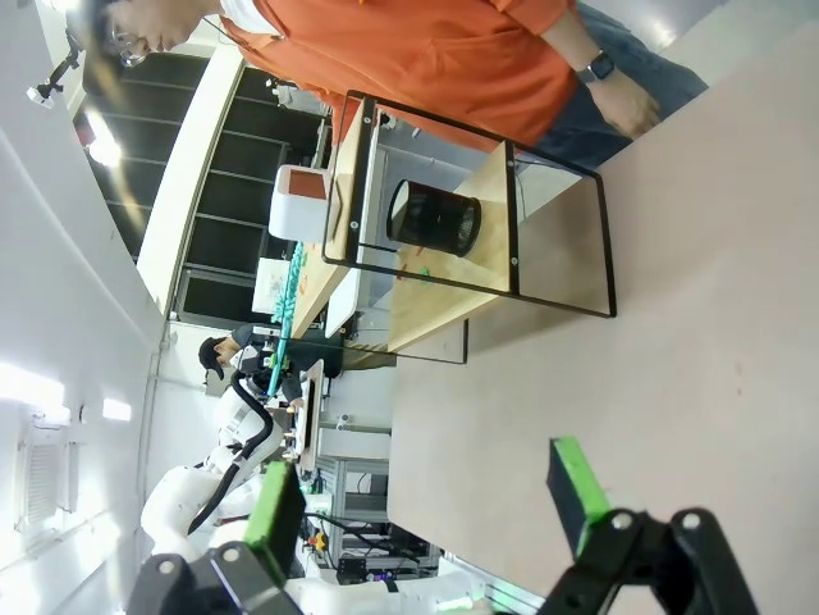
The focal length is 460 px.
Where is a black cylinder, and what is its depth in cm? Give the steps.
Location: (433, 218)
Edges: (427, 247), (441, 190)
Apparent size = sqrt((441 - 427)^2 + (247 - 190)^2) = 59 px
Physical size ≈ 7.6 cm
Distance = focal length * physical size / apparent size = 460 * 7.6 / 59 = 59.3 cm
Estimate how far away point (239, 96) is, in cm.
573.8
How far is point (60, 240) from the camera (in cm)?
226.5
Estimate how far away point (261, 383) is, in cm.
101.1
